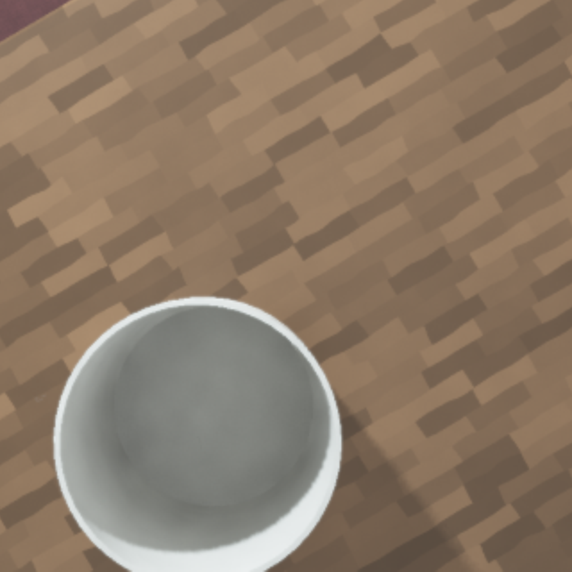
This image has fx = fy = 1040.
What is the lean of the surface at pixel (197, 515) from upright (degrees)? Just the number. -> 4
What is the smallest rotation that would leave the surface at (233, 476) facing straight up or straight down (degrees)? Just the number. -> 0
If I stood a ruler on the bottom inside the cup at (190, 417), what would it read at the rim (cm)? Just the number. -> 9
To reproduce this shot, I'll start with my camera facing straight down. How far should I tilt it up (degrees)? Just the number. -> 1
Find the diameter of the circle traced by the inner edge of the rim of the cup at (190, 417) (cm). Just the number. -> 9
